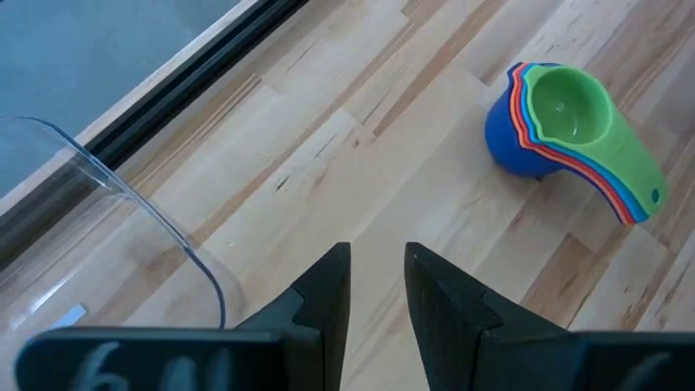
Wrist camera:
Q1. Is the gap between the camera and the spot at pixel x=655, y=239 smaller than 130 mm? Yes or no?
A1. no

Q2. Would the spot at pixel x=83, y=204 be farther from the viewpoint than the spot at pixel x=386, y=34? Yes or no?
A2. no

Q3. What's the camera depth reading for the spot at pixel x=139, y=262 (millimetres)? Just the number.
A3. 270

